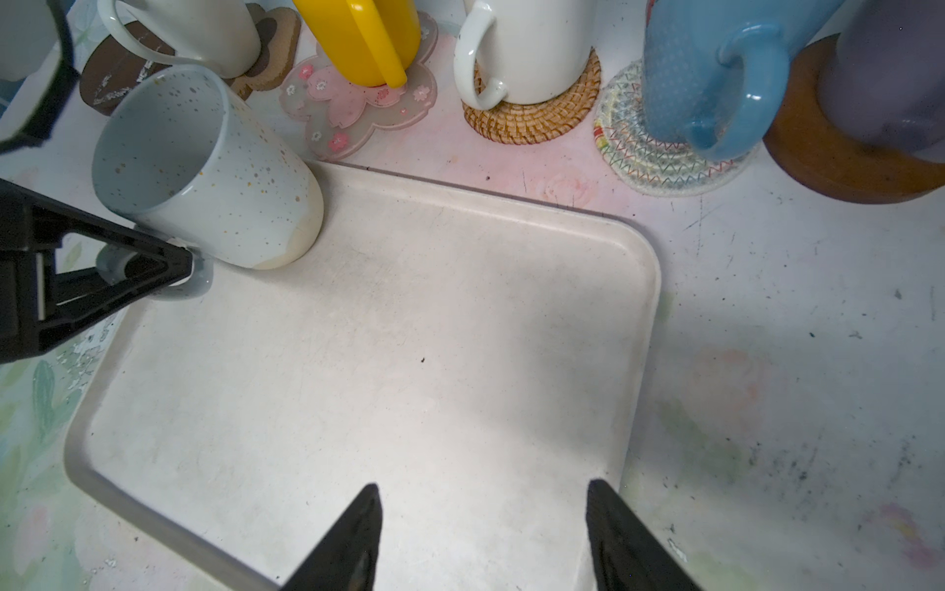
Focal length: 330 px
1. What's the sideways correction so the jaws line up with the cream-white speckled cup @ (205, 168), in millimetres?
It comes to 148 millimetres to the left.
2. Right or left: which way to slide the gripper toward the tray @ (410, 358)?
Should be left.
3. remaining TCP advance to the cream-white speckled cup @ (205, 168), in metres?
Around 0.126 metres forward.
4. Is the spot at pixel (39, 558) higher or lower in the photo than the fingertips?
The spot at pixel (39, 558) is lower in the photo.
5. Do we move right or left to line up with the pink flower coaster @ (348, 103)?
Confirmed: left.
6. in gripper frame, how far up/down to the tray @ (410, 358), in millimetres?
The TCP, moving up or down in the gripper's frame to center on the tray @ (410, 358), needs to go 42 millimetres down.
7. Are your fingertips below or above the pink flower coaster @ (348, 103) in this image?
The fingertips appear below the pink flower coaster @ (348, 103) in the image.
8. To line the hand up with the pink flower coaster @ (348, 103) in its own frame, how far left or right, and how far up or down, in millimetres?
To line the gripper up with the pink flower coaster @ (348, 103) in its own frame, it should move 118 millimetres to the left and 107 millimetres up.
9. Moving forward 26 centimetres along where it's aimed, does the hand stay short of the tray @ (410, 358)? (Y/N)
N
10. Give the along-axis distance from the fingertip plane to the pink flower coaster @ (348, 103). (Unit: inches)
The pink flower coaster @ (348, 103) is 10.9 inches ahead.
